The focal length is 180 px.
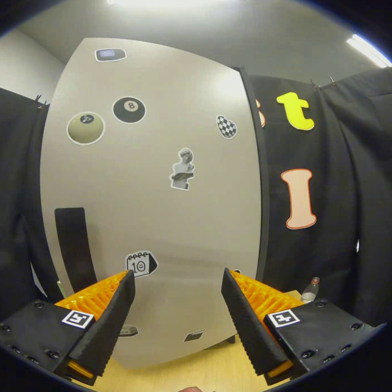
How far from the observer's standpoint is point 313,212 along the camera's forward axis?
0.74 metres

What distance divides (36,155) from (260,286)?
3.570ft

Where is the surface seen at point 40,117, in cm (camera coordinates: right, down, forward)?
(-85.6, -52.3, 65.8)

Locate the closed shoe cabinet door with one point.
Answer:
(155, 204)

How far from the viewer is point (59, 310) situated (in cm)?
5.6

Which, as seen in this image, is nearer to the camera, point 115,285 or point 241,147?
point 115,285

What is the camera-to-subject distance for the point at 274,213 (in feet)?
2.46

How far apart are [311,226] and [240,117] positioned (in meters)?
0.71

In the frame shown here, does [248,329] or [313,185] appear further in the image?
[313,185]

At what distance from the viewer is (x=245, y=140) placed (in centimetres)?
32.2

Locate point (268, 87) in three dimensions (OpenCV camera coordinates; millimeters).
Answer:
(399, -661, 758)

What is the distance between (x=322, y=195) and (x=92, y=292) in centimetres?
93.9

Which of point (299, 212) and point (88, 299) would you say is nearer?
point (88, 299)

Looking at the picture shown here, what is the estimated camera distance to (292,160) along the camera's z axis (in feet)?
2.48

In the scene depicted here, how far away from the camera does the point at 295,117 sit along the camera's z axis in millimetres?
754

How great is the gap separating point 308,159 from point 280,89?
46.0 centimetres

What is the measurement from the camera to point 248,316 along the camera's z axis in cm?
7.9

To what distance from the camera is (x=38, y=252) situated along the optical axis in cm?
68.1
